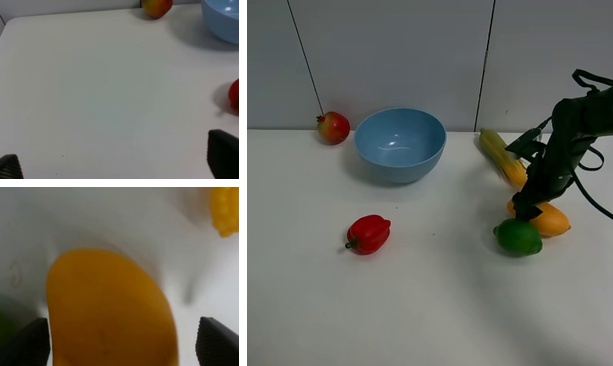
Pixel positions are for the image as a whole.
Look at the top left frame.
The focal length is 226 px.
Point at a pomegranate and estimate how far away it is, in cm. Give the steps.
Location: (156, 7)
Edge pixels: (144, 9), (169, 9)
Apparent size = 169 - 144 = 25 px
Actual size ≈ 6.3 cm
Depth = focal length · actual size / apparent size = 226 · 6.3 / 25 = 57.0 cm
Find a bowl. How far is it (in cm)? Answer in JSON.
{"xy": [222, 20], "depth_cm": 45.3}
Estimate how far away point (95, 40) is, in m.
0.54
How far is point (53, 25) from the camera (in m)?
0.60
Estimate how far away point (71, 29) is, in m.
0.58
